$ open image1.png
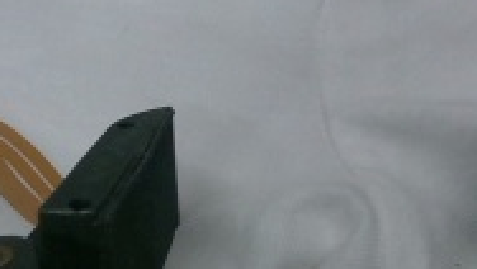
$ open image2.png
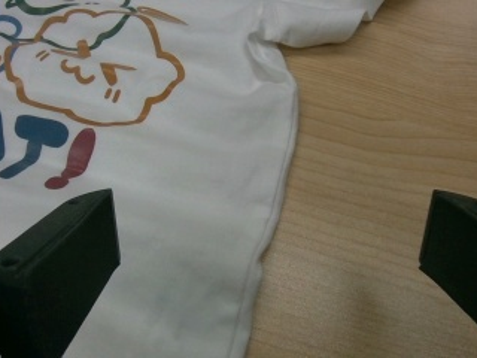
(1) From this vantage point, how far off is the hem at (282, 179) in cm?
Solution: ~14.4 centimetres
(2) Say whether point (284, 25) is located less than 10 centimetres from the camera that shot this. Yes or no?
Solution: No
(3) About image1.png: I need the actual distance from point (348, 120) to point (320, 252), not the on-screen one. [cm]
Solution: ~2.5 centimetres
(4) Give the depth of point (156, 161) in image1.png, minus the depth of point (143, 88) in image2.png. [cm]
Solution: -9.5 centimetres
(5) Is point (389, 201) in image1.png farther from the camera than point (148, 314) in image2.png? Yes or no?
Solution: No
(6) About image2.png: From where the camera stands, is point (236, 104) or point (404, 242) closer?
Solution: Point (404, 242)
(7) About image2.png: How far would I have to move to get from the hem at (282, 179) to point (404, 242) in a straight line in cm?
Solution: ~5.5 centimetres
